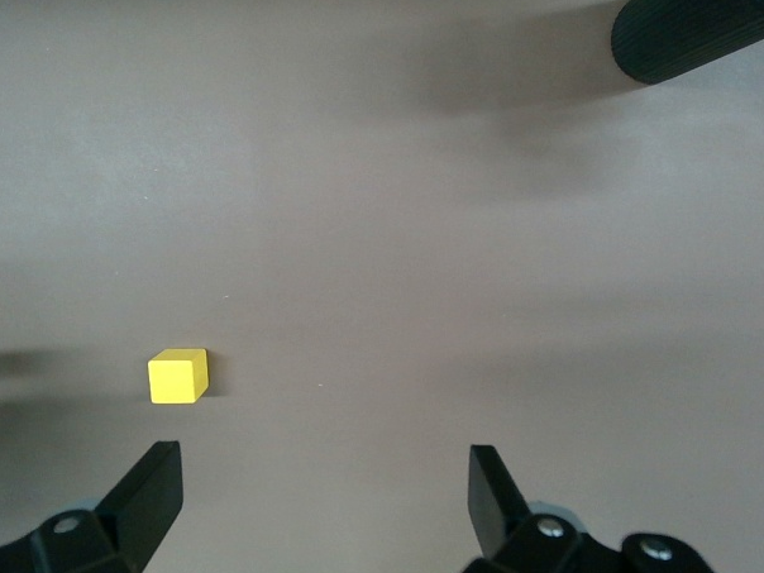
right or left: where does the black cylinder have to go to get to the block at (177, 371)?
left

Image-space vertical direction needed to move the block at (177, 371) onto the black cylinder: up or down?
up

